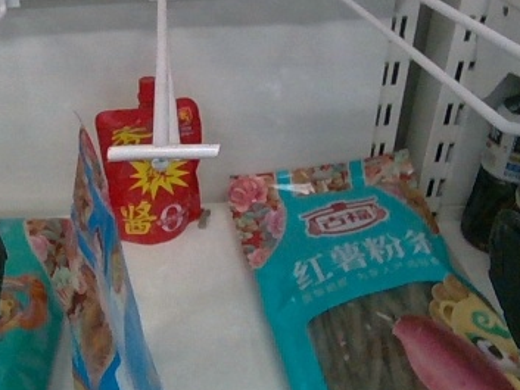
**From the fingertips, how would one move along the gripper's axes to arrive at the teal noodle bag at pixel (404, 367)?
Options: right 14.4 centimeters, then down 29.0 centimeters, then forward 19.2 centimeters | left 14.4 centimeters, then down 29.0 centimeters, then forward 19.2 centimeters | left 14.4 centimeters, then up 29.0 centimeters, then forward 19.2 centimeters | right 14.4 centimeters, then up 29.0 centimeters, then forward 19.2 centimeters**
right 14.4 centimeters, then down 29.0 centimeters, then forward 19.2 centimeters

